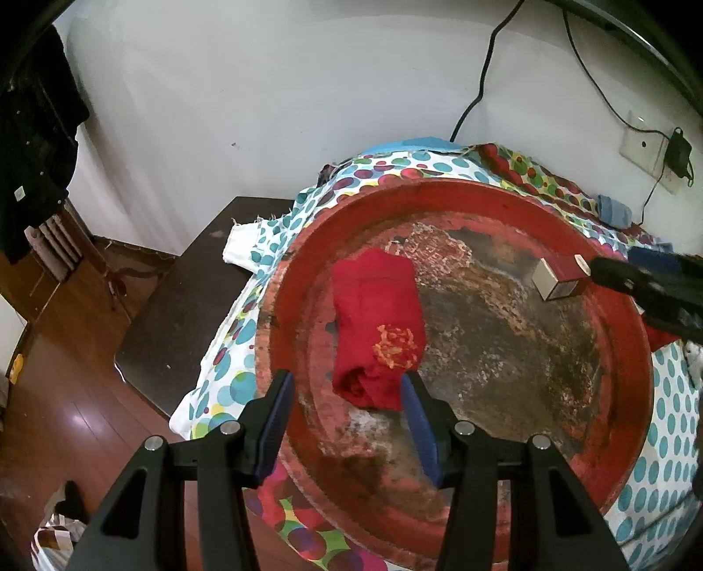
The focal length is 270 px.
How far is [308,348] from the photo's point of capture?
0.620ft

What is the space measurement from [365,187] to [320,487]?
0.280m

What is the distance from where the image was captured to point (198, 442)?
0.069 m

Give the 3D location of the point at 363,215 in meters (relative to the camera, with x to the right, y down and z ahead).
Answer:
(0.016, -0.081, 0.242)

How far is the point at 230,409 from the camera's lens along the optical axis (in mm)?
165

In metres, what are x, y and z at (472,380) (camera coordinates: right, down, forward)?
(0.086, 0.053, 0.165)

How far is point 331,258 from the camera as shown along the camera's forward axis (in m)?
0.233

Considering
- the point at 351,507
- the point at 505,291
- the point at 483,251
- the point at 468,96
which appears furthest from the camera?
the point at 468,96

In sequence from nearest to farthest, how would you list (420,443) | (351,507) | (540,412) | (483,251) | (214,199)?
1. (420,443)
2. (351,507)
3. (540,412)
4. (483,251)
5. (214,199)

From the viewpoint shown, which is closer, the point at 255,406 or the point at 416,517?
the point at 255,406

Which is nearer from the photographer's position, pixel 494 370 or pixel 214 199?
pixel 494 370

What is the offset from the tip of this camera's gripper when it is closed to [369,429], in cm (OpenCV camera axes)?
(1.4, 4.3, 2.3)

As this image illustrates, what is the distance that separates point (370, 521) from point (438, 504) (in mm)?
46

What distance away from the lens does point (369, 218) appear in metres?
0.247

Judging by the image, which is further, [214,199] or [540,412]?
[214,199]

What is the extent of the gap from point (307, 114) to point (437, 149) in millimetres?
248

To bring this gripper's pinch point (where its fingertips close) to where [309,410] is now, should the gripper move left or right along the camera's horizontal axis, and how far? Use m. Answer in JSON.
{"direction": "left", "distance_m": 0.023}

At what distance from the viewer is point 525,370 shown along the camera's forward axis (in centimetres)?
16.3

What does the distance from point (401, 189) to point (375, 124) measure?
22.4 cm

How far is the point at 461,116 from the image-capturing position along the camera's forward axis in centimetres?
30.7

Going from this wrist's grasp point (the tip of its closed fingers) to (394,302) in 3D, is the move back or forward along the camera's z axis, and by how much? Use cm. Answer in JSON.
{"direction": "forward", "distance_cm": 2.2}

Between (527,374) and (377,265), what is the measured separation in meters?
0.137

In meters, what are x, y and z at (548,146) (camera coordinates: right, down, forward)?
(0.309, -0.240, 0.272)

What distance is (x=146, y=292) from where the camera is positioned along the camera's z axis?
1.018 m

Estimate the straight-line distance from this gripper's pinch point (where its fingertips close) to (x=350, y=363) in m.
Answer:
0.006

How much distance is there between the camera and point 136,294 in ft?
3.313

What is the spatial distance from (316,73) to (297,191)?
0.269 metres
